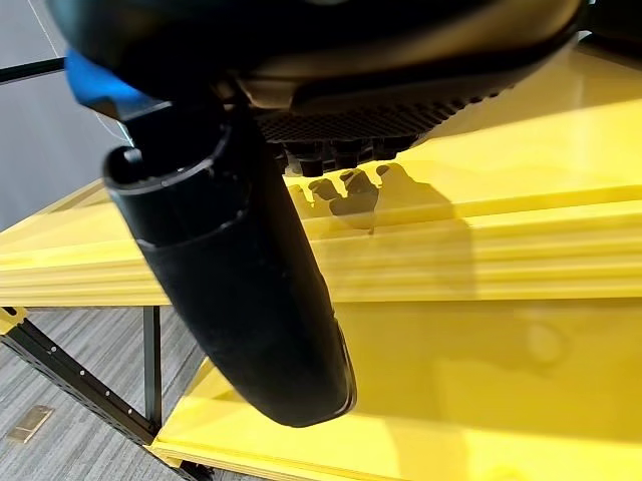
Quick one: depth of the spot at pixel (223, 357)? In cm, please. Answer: Its depth is about 7.2 centimeters.
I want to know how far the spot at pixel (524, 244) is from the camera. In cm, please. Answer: That's 10.6 centimeters.
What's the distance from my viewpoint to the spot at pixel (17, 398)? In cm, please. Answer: Estimated at 104.8 centimeters.
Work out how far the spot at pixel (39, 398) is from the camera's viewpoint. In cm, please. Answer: Roughly 101.7 centimeters.
